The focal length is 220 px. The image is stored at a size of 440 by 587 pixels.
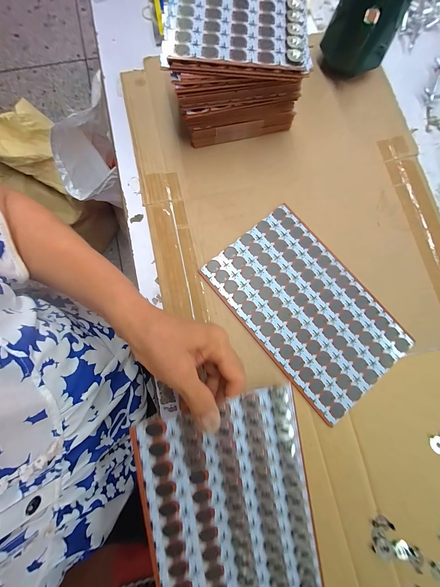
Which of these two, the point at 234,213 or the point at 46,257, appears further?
the point at 234,213

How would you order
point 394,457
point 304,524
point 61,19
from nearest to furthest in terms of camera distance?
1. point 304,524
2. point 394,457
3. point 61,19

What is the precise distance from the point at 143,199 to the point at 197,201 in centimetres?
7.6

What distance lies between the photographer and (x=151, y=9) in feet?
1.231

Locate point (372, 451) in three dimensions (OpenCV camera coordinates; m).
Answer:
(0.201, 0.209, 0.287)

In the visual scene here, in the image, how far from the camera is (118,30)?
0.365 m

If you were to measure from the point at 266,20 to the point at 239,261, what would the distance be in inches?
10.60

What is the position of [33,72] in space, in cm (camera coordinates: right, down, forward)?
(-116.0, -137.1, 134.6)

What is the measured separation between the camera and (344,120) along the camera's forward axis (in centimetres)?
34.1

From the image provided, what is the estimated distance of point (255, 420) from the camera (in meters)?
0.208

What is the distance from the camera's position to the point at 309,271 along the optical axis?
0.957 feet

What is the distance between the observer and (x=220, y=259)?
0.958 ft

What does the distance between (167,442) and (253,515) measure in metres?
0.116

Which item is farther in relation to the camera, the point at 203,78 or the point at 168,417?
the point at 203,78

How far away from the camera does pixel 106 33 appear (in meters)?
0.362

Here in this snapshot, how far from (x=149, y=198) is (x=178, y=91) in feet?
0.406

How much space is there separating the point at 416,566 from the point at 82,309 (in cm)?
51.2

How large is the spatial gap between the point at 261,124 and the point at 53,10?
2.241m

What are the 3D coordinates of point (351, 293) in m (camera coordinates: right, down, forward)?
(0.174, -0.001, 0.287)

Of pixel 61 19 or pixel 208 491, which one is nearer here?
pixel 208 491

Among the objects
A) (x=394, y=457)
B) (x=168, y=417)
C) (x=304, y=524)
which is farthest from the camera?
(x=394, y=457)

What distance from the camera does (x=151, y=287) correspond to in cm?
28.8

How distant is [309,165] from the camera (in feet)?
1.063
